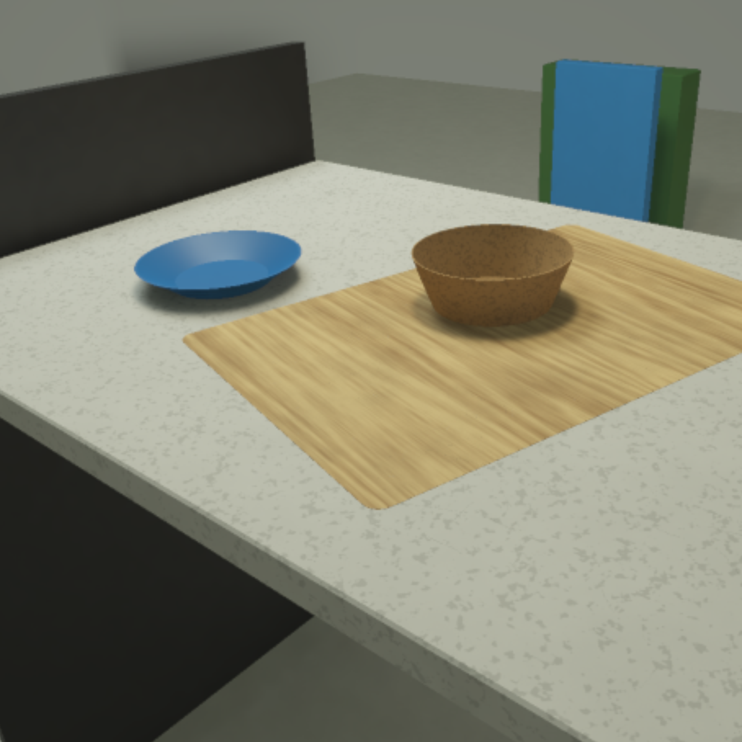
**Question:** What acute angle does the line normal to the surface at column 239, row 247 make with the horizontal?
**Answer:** 59°

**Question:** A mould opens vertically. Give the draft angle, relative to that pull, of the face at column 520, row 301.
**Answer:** 20°

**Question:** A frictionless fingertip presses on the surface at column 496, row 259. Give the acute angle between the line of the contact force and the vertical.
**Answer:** 69°

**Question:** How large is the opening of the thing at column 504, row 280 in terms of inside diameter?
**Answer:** 0.136 metres

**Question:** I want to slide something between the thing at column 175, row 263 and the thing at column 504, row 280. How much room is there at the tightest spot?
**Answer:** 0.119 metres

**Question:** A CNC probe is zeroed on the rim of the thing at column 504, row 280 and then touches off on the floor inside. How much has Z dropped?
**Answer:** 0.045 metres

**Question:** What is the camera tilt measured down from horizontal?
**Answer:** 28°

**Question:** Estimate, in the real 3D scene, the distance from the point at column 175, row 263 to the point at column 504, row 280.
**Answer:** 0.352 metres

